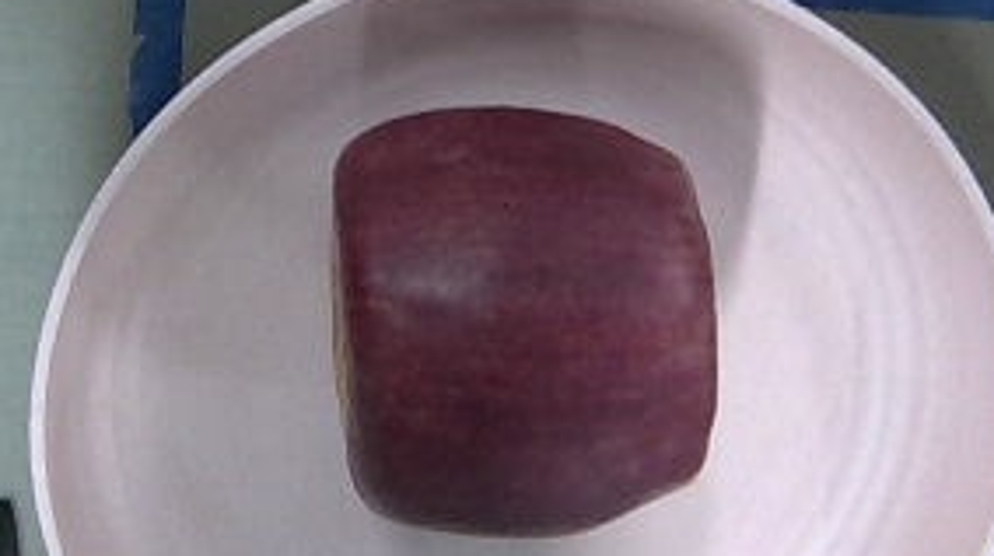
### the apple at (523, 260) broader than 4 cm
yes

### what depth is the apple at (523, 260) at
Its depth is about 26.2 cm.

